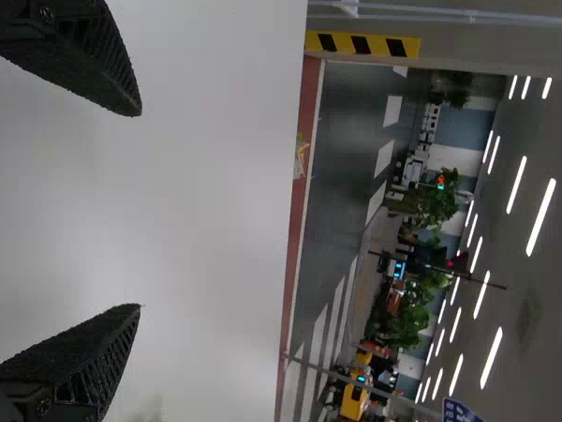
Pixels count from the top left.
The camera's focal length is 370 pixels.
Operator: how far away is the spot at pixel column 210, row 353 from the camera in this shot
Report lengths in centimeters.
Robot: 46.4 centimetres
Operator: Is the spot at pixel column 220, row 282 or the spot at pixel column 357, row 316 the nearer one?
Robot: the spot at pixel column 220, row 282
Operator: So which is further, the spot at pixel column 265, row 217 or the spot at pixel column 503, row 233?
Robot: the spot at pixel column 503, row 233
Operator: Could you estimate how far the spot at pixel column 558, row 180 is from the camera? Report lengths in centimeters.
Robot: 509.5 centimetres
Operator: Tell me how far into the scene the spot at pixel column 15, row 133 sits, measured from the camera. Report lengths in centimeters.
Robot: 19.5 centimetres
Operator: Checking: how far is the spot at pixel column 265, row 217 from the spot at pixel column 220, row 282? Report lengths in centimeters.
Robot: 12.1 centimetres
